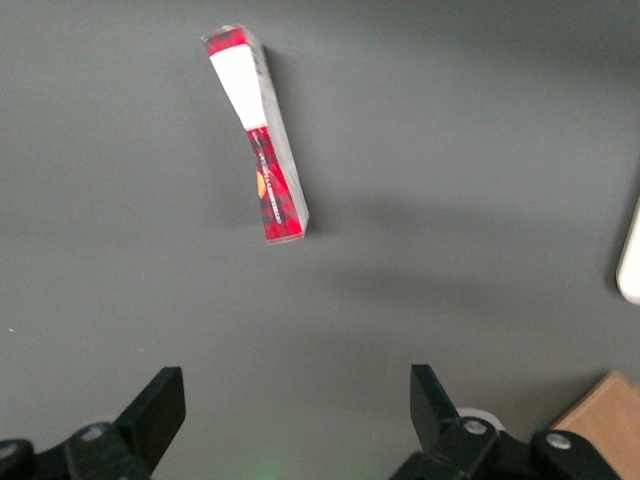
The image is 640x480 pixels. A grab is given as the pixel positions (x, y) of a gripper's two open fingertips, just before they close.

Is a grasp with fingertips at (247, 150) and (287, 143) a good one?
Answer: Yes

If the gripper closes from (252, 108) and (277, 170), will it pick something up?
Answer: No

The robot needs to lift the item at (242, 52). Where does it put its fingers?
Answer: [[246, 147], [286, 137]]

